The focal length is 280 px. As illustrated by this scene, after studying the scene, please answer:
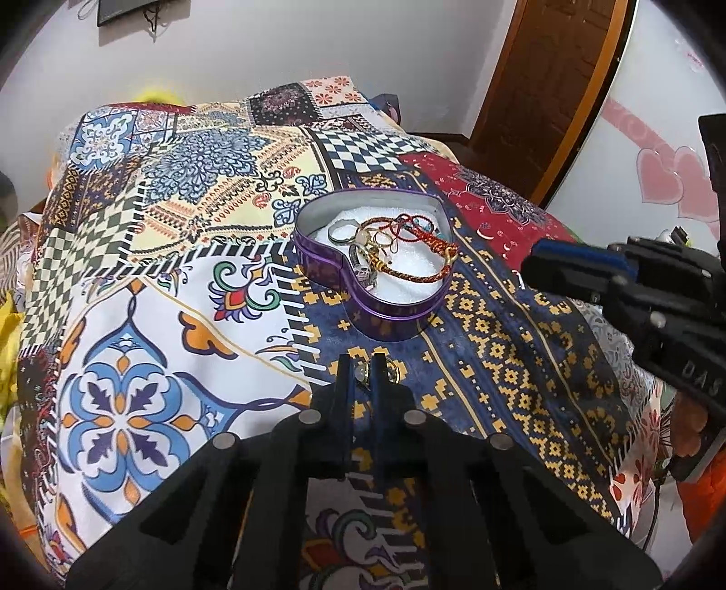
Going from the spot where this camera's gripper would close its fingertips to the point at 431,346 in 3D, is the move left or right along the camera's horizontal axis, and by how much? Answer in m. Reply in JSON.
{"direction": "right", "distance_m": 0.038}

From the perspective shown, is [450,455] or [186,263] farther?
[186,263]

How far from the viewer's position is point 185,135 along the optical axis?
1.136 ft

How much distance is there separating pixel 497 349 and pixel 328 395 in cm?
10.9

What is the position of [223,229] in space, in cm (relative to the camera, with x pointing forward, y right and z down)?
(17.1, -9.7, -4.3)

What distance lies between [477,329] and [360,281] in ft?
0.252

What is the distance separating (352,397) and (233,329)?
8.5cm

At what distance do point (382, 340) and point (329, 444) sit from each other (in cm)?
8.6

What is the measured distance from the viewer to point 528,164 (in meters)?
1.465

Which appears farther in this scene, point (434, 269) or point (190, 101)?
point (190, 101)

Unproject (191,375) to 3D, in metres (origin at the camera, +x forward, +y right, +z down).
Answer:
(0.112, -0.083, 0.040)

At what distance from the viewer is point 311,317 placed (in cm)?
15.8

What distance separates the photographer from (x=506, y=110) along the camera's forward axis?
4.717ft

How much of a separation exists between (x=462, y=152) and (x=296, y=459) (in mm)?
2203

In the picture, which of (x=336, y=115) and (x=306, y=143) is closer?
(x=306, y=143)

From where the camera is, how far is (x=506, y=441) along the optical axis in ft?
0.210

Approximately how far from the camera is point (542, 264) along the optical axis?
10.5cm

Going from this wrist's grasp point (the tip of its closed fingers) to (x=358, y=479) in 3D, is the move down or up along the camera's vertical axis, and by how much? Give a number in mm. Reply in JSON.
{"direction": "down", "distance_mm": 47}

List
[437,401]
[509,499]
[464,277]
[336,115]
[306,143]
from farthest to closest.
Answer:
[336,115]
[306,143]
[464,277]
[437,401]
[509,499]

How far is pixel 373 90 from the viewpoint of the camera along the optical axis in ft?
4.183

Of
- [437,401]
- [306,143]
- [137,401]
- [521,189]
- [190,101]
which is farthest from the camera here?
[521,189]

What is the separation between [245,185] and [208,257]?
0.077 meters

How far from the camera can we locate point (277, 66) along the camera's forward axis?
92.7 centimetres

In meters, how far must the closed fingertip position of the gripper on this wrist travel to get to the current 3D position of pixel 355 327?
0.031

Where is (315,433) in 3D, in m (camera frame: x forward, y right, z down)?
(0.074, -0.014, 0.042)

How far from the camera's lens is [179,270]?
148 millimetres

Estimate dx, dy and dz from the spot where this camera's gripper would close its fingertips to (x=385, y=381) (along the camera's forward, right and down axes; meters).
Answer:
(-0.032, 0.008, -0.002)
